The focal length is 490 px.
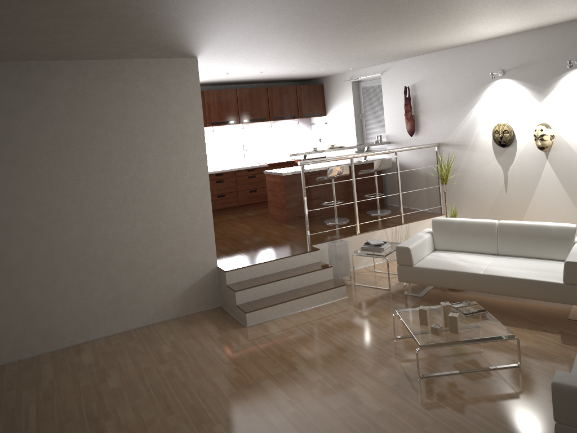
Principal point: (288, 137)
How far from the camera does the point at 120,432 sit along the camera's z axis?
3362 millimetres

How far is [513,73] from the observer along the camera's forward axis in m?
5.98

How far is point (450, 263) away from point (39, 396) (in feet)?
12.9

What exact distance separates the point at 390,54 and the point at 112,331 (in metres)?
4.88

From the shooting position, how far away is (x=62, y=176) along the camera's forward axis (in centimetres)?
484

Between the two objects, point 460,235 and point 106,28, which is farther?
point 460,235

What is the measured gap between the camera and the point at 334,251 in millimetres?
5955

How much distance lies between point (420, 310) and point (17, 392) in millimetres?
3359

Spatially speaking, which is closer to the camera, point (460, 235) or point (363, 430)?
point (363, 430)

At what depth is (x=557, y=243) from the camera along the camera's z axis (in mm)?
4890

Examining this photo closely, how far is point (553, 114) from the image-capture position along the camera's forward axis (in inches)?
219

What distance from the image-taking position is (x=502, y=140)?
6.13 meters

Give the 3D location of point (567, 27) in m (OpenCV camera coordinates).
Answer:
(3.02, -1.18, 5.33)

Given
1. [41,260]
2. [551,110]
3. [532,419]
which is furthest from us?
[551,110]

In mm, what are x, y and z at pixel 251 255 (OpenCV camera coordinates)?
(-440, 1408, 5884)

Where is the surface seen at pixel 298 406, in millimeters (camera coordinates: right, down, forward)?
(73, 1895, 3475)

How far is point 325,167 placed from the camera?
7.74 meters

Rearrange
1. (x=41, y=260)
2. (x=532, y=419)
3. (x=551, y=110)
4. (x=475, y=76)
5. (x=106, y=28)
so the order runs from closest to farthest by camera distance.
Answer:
(x=532, y=419), (x=106, y=28), (x=41, y=260), (x=551, y=110), (x=475, y=76)

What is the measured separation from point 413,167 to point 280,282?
327 centimetres

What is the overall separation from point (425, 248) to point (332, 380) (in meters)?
2.13

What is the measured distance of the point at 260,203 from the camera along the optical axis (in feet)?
29.9

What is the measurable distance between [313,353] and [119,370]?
168 centimetres

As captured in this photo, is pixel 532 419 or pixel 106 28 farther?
pixel 106 28
